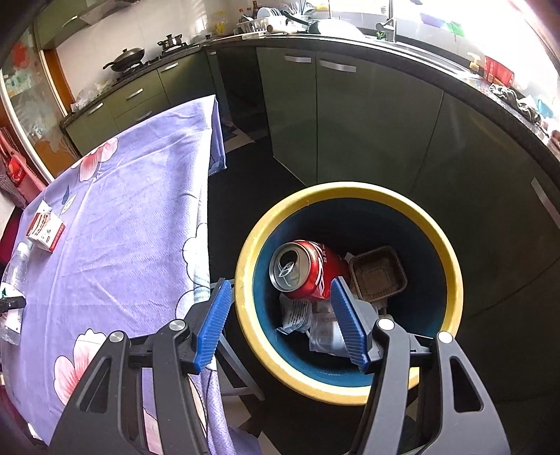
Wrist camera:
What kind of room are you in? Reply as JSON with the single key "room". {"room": "kitchen"}
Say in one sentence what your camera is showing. My gripper is over a round container holding a can, a small plastic tray and some crumpled clear plastic, beside a cloth-covered table in a kitchen.
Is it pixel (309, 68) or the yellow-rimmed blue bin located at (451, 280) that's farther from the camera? Pixel (309, 68) is further away.
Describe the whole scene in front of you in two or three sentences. Below my black and blue gripper is a blue bin with a yellow rim, holding a red can, a brownish plastic tray and crumpled clear plastic. To the left is a table with a lavender floral cloth and a few items at its far left edge. Dark green kitchen cabinets with a dark countertop run along the back and right, with a stove and sink along them.
